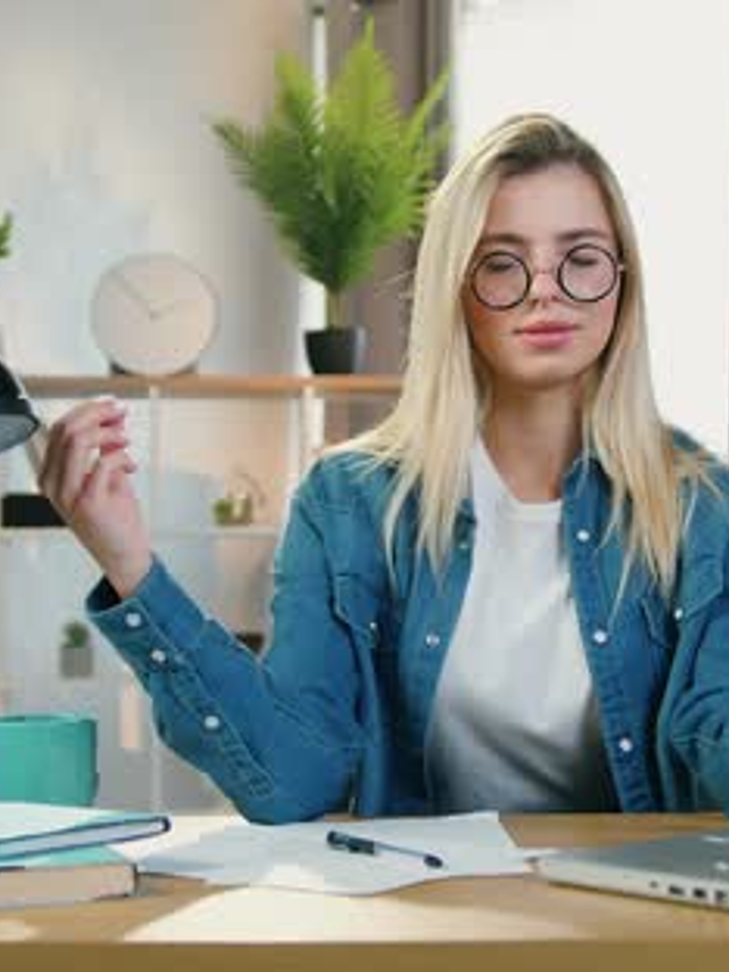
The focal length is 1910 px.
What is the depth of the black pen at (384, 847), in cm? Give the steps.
Edge pixels: (325, 837), (444, 864)
Actual span across the line of sight ~ 8.1 cm
Apparent span = sqrt((444 - 325)**2 + (864 - 837)**2) = 122 px
Distance from the camera = focal length * actual span / apparent span = 1910 * 8.1 / 122 = 126.8 cm
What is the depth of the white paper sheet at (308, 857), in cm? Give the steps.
Edge pixels: (138, 868), (529, 852)
Actual span across the line of sight ~ 25.9 cm
Apparent span = sqrt((529 - 138)**2 + (868 - 852)**2) = 391 px
Distance from the camera = focal length * actual span / apparent span = 1910 * 25.9 / 391 = 126.5 cm
